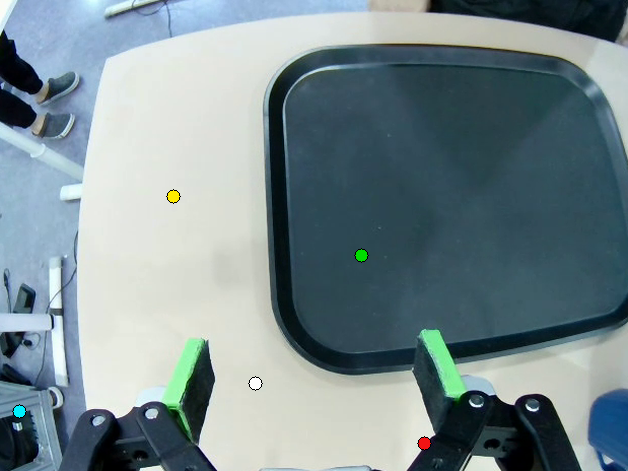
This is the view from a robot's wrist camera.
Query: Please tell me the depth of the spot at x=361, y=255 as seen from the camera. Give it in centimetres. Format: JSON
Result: {"value_cm": 26.9}
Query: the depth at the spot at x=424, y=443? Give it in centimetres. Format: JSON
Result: {"value_cm": 24.4}
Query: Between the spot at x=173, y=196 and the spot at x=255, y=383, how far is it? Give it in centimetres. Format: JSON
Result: {"value_cm": 16.3}
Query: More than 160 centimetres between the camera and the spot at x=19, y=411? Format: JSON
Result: {"value": false}
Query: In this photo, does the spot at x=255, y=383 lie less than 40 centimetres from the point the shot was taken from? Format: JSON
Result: {"value": true}
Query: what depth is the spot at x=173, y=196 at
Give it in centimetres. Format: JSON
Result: {"value_cm": 28.9}
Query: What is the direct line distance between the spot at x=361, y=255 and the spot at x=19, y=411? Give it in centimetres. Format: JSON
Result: {"value_cm": 133.4}
